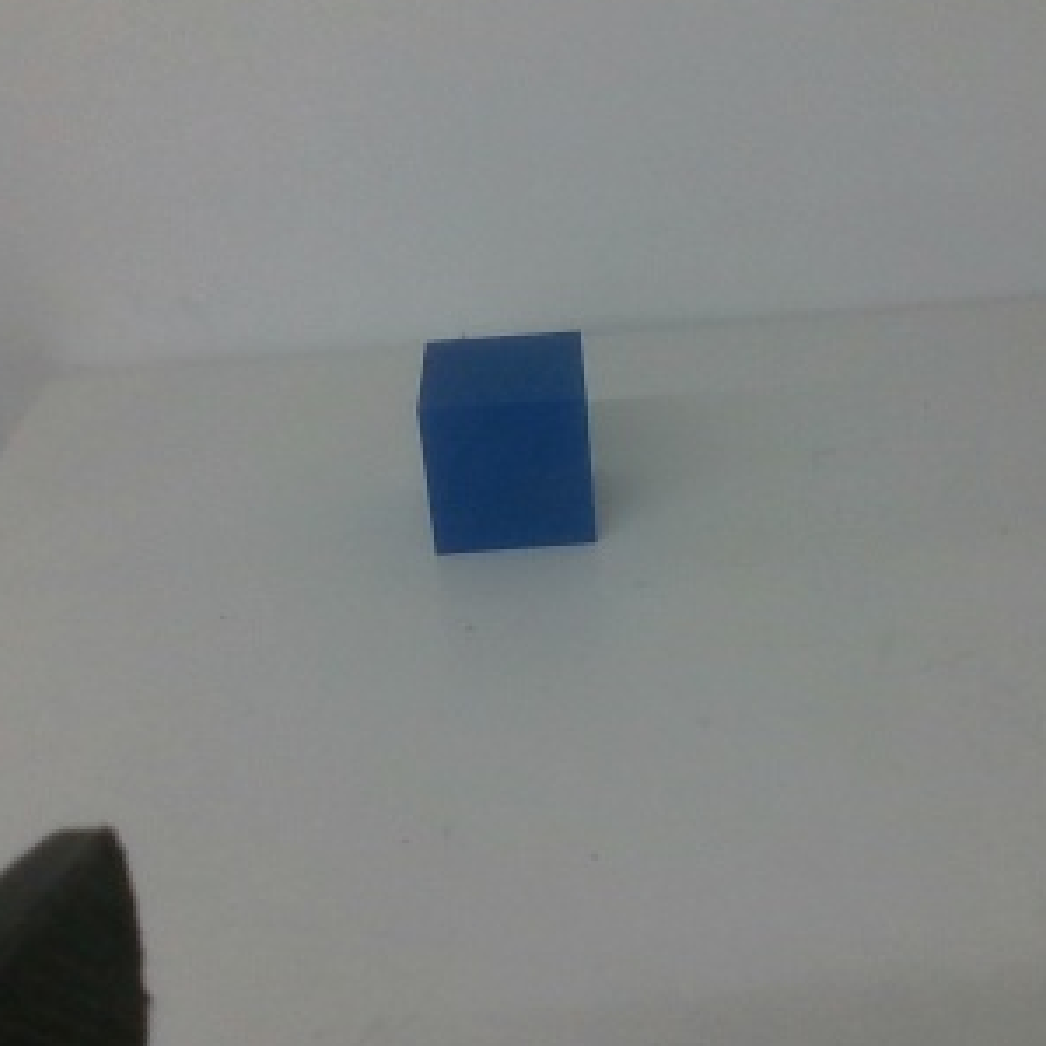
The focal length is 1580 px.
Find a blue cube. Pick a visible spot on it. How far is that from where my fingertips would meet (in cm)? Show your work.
Where the fingertips would meet: at (635, 934), depth: about 11.9 cm
Blue cube: at (509, 446), depth: about 47.2 cm
Forward = object depth - fingertip depth = 47.2 - 11.9 = 35.3 cm
Right of the fingertips: about -2.6 cm
Down from the fingertips: about -5.4 cm
Total distance = sqrt(forward^2 + right^2 + down^2) = sqrt(35.3^2 + (-2.6)^2 + (-5.4)^2) = 35.8 cm
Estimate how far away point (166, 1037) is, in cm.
33.0
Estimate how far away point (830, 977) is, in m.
0.330
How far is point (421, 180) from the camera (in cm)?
60.8
